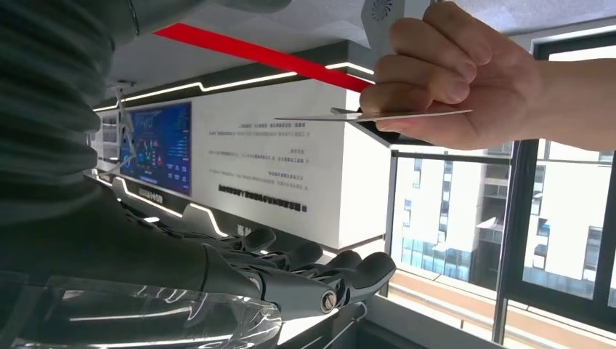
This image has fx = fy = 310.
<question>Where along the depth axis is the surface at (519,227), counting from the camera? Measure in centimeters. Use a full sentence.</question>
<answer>Looking through the camera, the surface at (519,227) is about 297 centimeters away.</answer>
